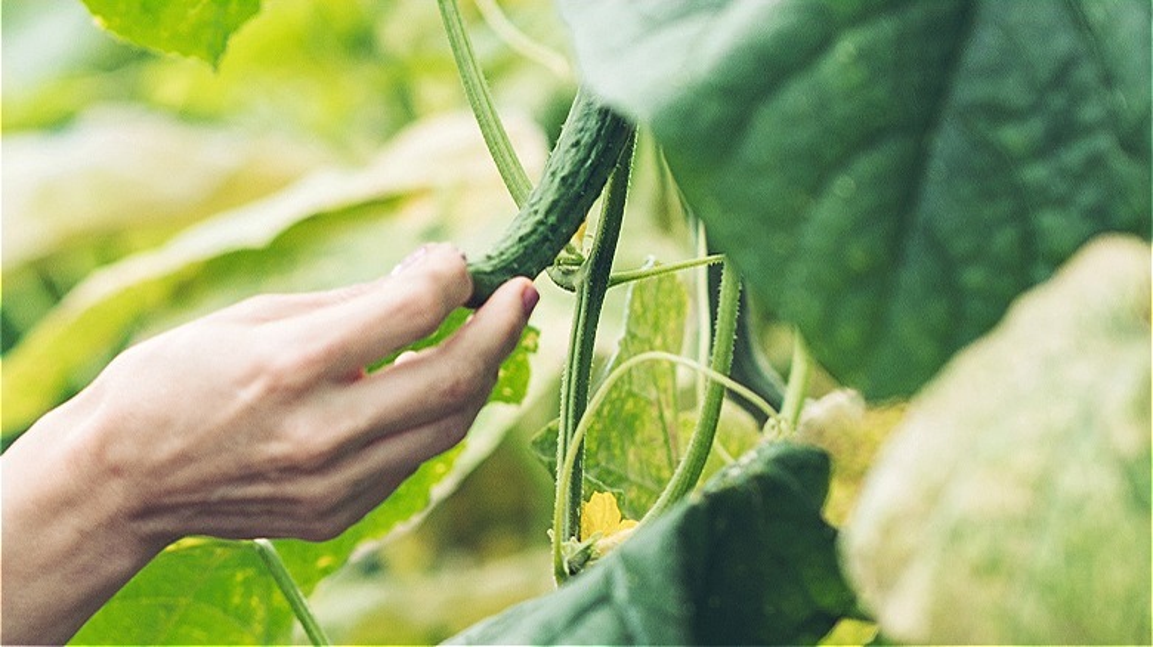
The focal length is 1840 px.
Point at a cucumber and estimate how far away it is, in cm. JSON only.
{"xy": [556, 197], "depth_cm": 65.1}
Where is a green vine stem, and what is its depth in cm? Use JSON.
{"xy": [584, 358], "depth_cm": 68.8}
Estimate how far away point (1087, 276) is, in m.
0.55
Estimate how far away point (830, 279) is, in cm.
51.1
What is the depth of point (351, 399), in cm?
65.0
